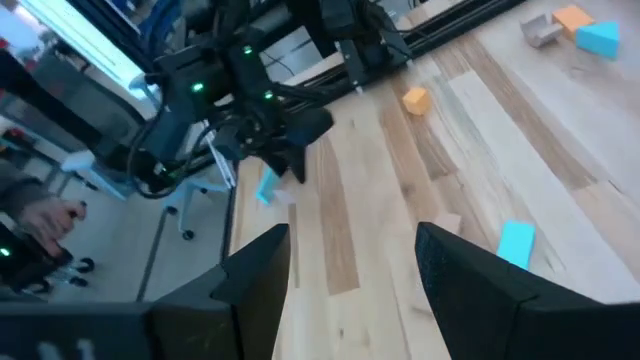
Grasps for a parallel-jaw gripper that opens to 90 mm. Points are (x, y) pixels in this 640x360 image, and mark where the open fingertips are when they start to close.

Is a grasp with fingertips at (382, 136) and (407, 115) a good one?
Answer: No

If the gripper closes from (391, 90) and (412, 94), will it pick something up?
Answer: No

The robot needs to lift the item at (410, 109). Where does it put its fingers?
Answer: [[398, 105], [439, 105]]

